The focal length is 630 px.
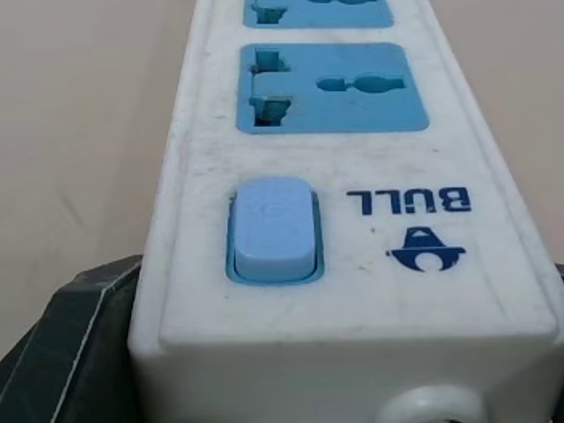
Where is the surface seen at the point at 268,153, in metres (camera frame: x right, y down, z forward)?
(-0.002, -0.009, 0.098)

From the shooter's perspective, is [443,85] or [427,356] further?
[443,85]

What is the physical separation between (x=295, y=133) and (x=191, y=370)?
44mm

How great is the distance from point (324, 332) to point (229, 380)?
1.3 cm

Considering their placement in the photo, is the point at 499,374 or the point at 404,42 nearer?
the point at 499,374

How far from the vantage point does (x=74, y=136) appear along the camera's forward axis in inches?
5.89

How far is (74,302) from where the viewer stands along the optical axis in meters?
0.075

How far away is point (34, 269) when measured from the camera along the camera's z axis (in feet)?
0.396

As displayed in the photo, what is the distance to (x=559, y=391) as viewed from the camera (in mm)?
80

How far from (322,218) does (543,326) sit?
3.1cm

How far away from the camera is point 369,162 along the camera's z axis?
96 millimetres

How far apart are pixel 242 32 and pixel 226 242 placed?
0.062 meters

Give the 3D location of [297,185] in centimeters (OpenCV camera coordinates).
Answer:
(0.2, -0.4, 8.7)

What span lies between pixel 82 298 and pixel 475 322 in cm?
4.7

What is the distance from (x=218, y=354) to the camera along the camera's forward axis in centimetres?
7.3

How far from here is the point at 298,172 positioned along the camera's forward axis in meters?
0.094

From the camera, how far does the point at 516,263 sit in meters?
0.080

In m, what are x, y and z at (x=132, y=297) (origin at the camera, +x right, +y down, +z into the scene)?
(-0.019, 0.011, 0.082)

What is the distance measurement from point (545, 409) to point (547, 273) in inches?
0.72

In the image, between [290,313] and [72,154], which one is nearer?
[290,313]

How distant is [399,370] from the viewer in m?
0.076
